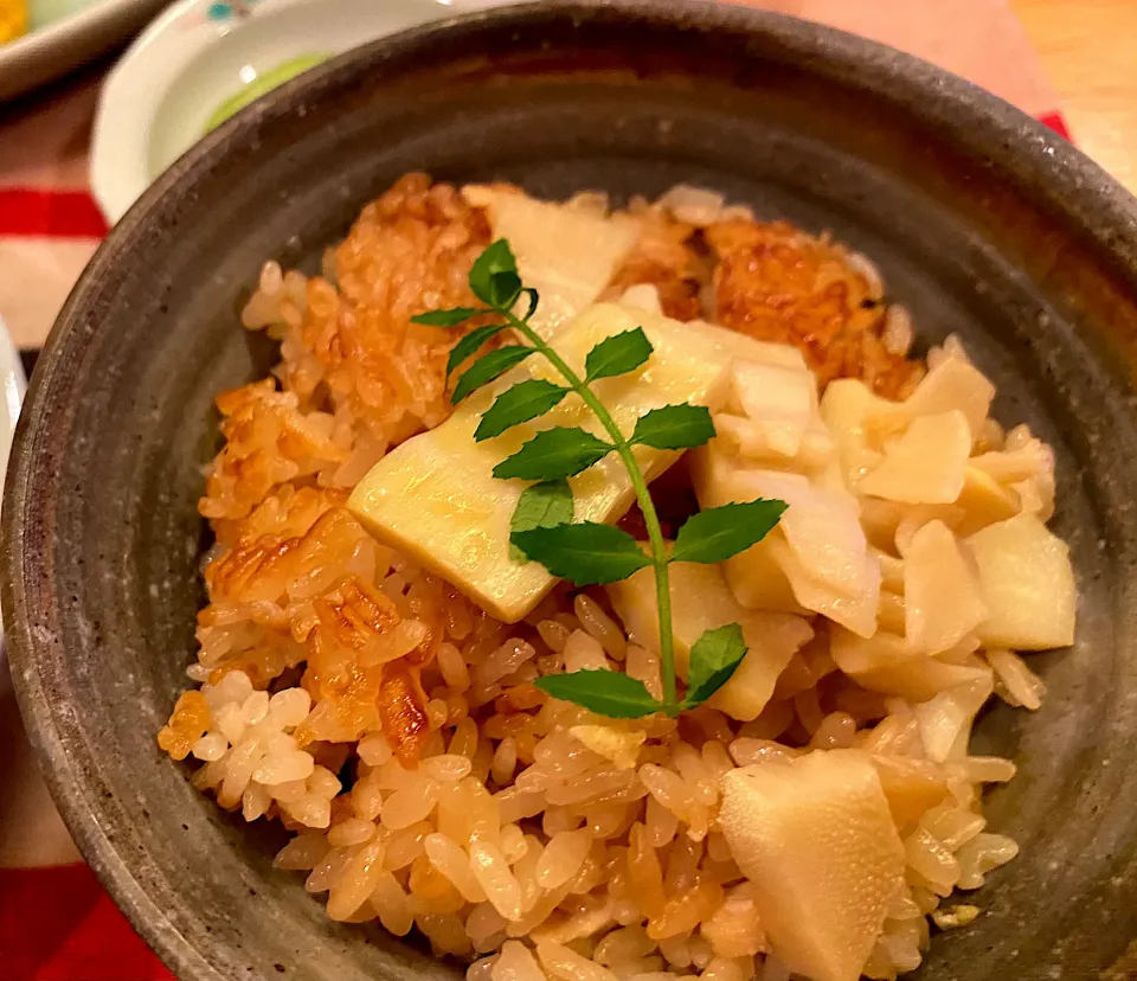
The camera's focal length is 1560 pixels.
> Which of these two is further from the camera: the spot at column 898, row 363, the small green leaf at column 583, row 552?
the spot at column 898, row 363
> I want to know how far the leaf stem is from the camera.
around 16.0 centimeters
> Check whether the distance from the camera to the green kinome sprig exceeds 20 centimeters. Return a boolean.
false
> What depth does the camera see the spot at column 56, row 437 at?
around 16.7 centimeters
> More than 11 centimeters between the camera and the spot at column 132, row 531? Return a boolean.
true
